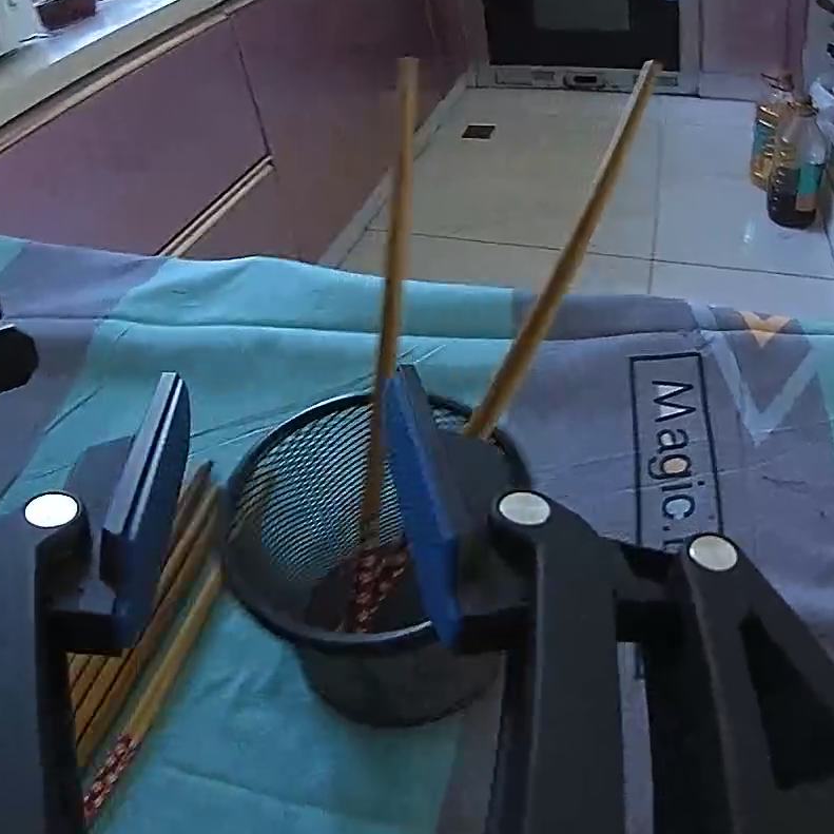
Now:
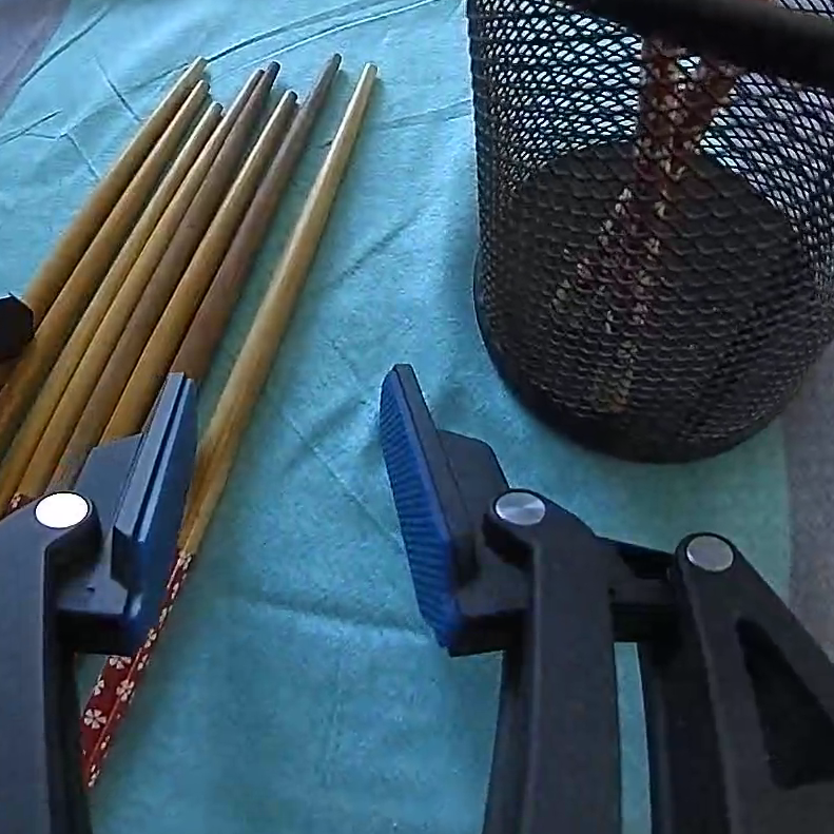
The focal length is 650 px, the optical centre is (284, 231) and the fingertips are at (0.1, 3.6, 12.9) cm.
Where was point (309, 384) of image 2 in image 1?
[209, 667]
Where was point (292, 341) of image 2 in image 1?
[202, 643]
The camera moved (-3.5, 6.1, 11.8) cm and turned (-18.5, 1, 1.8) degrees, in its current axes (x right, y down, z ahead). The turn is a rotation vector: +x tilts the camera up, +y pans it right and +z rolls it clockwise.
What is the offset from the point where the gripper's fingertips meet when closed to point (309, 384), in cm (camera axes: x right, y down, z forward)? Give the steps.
In image 1: (209, 667)
Lens distortion: too large to triangulate
Depth ≈ 12.6 cm
Right of the camera = (x - centre x) * depth / focal length = (309 - 284) * 12.6 / 650 = 0.5 cm
Down from the camera = (y - centre y) * depth / focal length = (384 - 231) * 12.6 / 650 = 3.0 cm
From the fingertips = (right, down, depth) - fingertips = (0.5, 3.0, 12.6) - (0.1, 3.6, 12.9) = (0.4, -0.6, -0.3) cm
Between the fingers? yes
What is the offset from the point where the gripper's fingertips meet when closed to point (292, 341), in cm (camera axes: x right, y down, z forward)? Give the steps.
In image 1: (202, 643)
Lens distortion: too large to triangulate
Depth ≈ 13.3 cm
Right of the camera = (x - centre x) * depth / focal length = (292 - 284) * 13.3 / 650 = 0.2 cm
Down from the camera = (y - centre y) * depth / focal length = (341 - 231) * 13.3 / 650 = 2.3 cm
From the fingertips = (right, down, depth) - fingertips = (0.2, 2.3, 13.3) - (0.1, 3.6, 12.9) = (0.1, -1.3, 0.4) cm
Between the fingers? maybe
